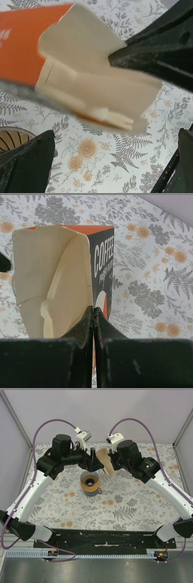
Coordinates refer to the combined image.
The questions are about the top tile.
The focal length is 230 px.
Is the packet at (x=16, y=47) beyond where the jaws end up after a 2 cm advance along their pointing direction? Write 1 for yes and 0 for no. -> 1
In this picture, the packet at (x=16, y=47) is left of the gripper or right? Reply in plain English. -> In the photo, the packet at (x=16, y=47) is found to the left of the gripper.
